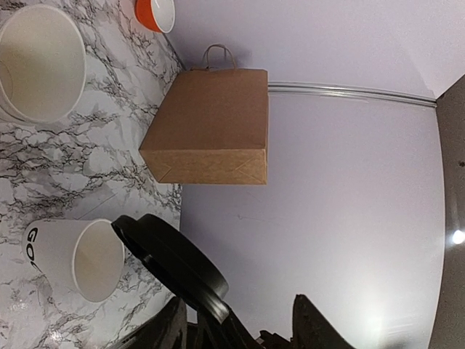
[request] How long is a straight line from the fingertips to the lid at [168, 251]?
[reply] Roughly 4.4 cm
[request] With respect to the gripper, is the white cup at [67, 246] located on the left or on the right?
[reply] Left
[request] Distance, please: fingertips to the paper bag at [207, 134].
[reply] Roughly 41.6 cm
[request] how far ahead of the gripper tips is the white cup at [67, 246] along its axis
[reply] Roughly 7.6 cm
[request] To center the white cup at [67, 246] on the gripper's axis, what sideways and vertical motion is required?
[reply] Left 15.5 cm, down 4.4 cm
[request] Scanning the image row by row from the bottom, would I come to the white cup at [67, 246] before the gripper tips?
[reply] No
